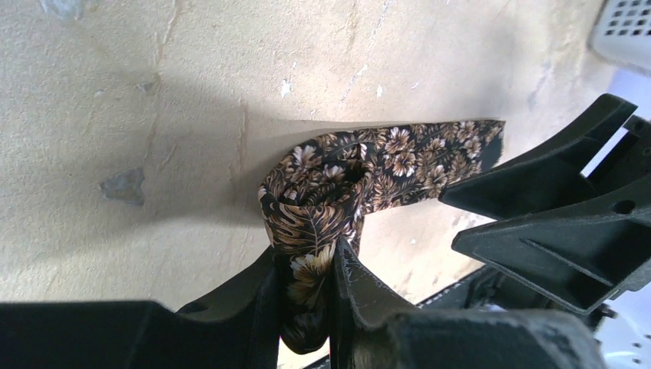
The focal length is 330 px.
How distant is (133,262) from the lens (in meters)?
0.148

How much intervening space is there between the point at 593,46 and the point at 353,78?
17.13 inches

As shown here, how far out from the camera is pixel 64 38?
0.347 ft

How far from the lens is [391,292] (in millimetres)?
86

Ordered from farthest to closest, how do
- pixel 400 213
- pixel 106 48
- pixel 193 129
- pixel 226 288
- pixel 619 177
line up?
pixel 400 213 → pixel 619 177 → pixel 193 129 → pixel 106 48 → pixel 226 288

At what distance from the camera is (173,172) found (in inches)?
5.70

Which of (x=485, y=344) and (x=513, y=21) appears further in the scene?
(x=513, y=21)

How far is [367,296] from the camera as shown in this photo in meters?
0.081

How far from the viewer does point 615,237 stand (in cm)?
16.9

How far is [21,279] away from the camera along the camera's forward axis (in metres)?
0.123

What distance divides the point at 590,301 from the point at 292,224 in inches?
7.03

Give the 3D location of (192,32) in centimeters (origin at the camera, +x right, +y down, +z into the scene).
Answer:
(-5.4, -6.1, 12.9)

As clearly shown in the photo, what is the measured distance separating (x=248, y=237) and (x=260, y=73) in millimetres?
89

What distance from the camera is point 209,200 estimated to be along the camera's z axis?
16.1 cm

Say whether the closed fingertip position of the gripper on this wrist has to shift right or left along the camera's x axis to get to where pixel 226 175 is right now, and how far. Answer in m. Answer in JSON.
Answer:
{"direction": "left", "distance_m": 0.043}

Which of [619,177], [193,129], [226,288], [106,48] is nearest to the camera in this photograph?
[226,288]

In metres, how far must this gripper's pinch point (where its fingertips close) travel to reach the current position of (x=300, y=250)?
0.043

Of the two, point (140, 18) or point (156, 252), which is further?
point (156, 252)

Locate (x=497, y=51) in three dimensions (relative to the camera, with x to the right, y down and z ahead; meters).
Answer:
(0.148, -0.119, 0.288)

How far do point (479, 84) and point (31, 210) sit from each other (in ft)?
1.013

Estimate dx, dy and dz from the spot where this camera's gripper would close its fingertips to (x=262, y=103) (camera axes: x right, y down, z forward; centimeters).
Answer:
(-2.5, -6.6, 1.2)

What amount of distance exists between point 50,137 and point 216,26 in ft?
0.239

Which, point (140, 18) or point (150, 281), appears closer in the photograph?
point (140, 18)

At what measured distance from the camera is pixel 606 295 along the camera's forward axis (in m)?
0.172

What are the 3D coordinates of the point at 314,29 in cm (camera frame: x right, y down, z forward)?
(-0.8, -7.8, 16.3)

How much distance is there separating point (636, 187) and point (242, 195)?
195 millimetres

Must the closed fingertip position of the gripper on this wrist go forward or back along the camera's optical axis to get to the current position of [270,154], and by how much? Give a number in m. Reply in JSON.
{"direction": "forward", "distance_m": 0.026}
